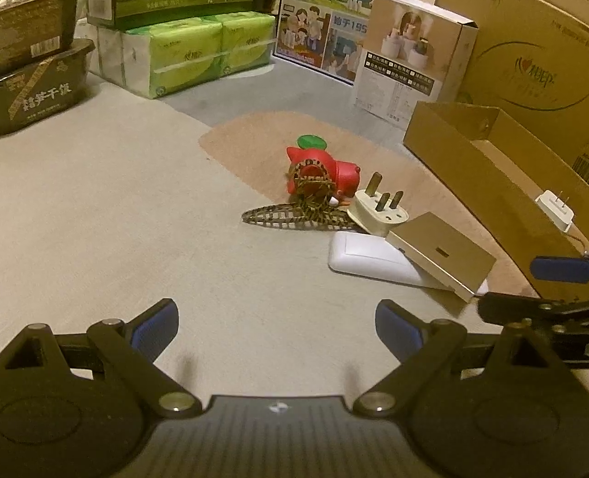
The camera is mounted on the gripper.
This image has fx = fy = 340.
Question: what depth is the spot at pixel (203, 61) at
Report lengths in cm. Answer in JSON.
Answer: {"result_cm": 44.4}

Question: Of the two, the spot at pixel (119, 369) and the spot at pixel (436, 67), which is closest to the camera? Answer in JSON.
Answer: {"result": "spot at pixel (119, 369)"}

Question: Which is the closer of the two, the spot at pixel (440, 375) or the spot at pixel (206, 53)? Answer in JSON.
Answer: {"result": "spot at pixel (440, 375)"}

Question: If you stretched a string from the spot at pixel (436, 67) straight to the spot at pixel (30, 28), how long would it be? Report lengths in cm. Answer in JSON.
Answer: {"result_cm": 53.1}

